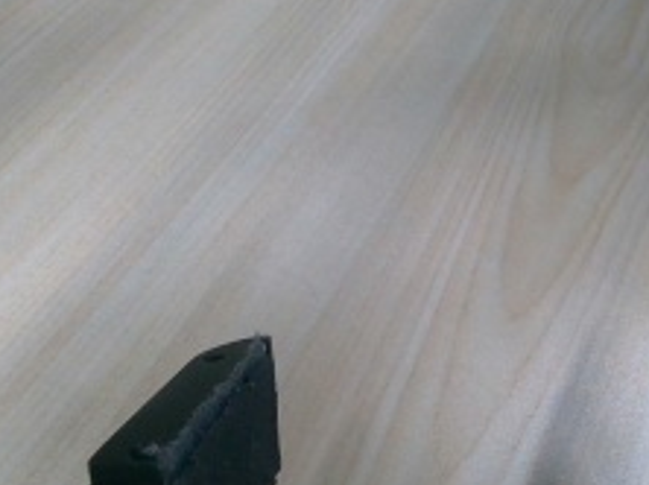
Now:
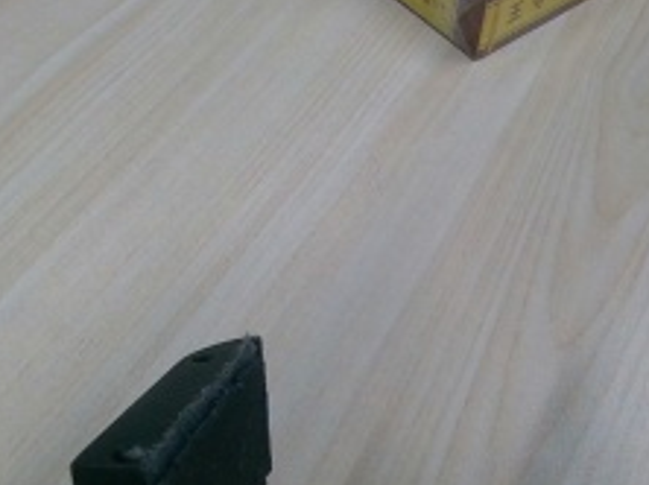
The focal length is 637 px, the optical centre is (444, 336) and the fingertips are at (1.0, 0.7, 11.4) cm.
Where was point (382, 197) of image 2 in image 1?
[324, 160]
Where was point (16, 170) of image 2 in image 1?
out of view
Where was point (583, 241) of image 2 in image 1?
[538, 204]
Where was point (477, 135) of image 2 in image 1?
[429, 94]
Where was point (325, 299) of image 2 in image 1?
[260, 270]
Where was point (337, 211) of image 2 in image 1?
[275, 177]
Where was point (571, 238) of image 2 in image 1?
[526, 201]
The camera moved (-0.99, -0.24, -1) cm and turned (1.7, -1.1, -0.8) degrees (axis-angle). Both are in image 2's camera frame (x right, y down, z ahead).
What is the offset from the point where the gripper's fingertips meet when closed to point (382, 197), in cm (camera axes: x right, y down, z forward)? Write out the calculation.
In image 1: (324, 160)
Lens distortion: small
With the camera's turn undone = (324, 160) rotated by (-1.7, 1.1, 0.8) degrees = (340, 179)
Disparity in x = 340 - 382 = -42 px
Pixels from centre = 340 - 444 = -104 px
Depth = (focal length · move right - pixels from centre · move ahead) / disparity = (637 · (-0.99) - (-104) · (-1)) / (-42) = (-630.63 - 104) / (-42) = -734.63 / (-42) = 17.5 cm
Right of the camera = (x - centre x) · depth / focal length = (382 - 444) · 17.5 / 637 = -1.7 cm
Down from the camera = (y - centre y) · depth / focal length = (197 - 336) · 17.5 / 637 = -3.8 cm
From the fingertips = (right, down, depth) - fingertips = (-1.7, -3.8, 17.5) - (1.0, 0.7, 11.4) = (-2.7, -4.5, 6.1) cm
Between the fingers? no
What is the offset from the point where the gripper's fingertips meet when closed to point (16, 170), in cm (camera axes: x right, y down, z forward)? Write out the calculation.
In image 1: out of view, so can't triangulate
Estimated depth ≈ 15.9 cm
Right of the camera = (x - centre x) · depth / focal length = (16 - 444) · 15.9 / 637 = -10.7 cm
Down from the camera = (y - centre y) · depth / focal length = (170 - 336) · 15.9 / 637 = -4.1 cm
From the fingertips = (right, down, depth) - fingertips = (-10.7, -4.1, 15.9) - (1.0, 0.7, 11.4) = (-11.7, -4.8, 4.5) cm
Between the fingers? no
